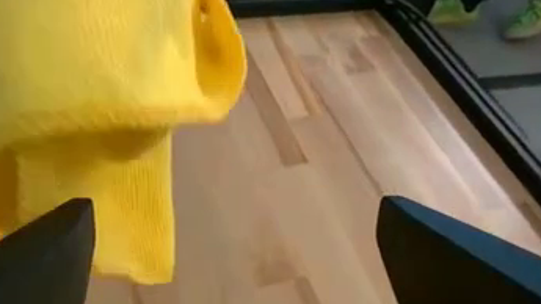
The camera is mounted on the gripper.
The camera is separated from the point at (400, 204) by 10.6 centimetres.
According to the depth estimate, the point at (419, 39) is 57.8 centimetres from the camera.
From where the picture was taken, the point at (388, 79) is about 53.9 centimetres away.
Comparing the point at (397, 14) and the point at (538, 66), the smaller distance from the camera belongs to the point at (397, 14).
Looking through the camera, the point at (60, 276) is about 8.0 centimetres away.
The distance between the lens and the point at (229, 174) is 41.3 centimetres.
